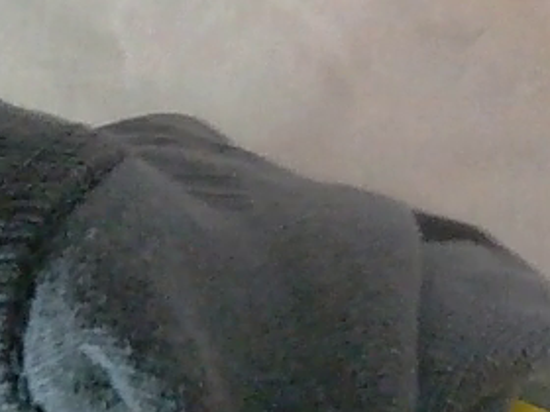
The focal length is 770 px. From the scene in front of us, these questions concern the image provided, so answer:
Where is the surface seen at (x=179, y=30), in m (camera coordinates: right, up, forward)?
(-0.044, 0.083, 0.362)

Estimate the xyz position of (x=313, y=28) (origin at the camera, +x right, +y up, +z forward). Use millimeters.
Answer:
(20, 95, 404)

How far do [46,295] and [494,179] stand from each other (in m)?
0.447

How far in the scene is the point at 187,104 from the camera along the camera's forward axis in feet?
1.206

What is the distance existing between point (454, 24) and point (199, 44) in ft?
0.589

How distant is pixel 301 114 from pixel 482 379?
1.098ft

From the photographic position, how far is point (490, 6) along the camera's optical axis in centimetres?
48.0

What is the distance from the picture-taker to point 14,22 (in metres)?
0.321

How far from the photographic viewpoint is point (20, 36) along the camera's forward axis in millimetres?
323

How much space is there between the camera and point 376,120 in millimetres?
435

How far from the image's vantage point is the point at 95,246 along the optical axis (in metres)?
0.083

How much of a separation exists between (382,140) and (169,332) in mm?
372

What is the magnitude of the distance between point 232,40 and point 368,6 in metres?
0.092

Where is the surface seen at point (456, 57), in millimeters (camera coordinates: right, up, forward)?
(113, 92, 467)

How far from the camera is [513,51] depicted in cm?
49.7

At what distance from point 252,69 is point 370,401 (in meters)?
0.325

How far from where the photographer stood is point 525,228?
0.520m

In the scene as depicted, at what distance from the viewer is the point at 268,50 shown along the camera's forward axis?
0.389m
